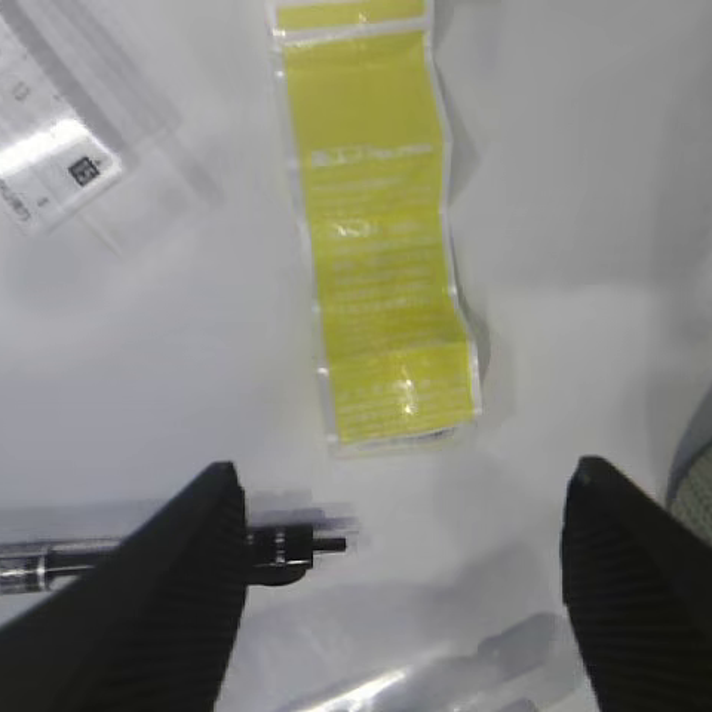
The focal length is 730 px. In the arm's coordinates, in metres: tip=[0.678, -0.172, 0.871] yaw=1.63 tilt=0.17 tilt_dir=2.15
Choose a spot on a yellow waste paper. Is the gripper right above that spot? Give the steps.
Yellow waste paper: pixel (377, 252)
Going straight down, the gripper lands at: (364, 360)
Offset right in the picture: about 0.006 m
Offset up in the picture: about 0.021 m
Picture right, in the arm's axes = (cos(yaw), sin(yaw)) = (cos(1.63), sin(1.63)) = (-0.059, 0.998)
Picture up, in the arm's axes = (-sin(yaw), cos(yaw)) = (-0.998, -0.059)
Move = offset right * picture right + offset up * picture up = 0.006 * (-0.059, 0.998) + 0.021 * (-0.998, -0.059) = (-0.021, 0.005) m
New position = tip + move = (0.678, -0.172) + (-0.021, 0.005) = (0.657, -0.167) m
Length of the move = sqrt((-0.021)^2 + 0.005^2) = 0.022 m
Lined up (within 0.02 m)? 0.022 >= 0.02, so no
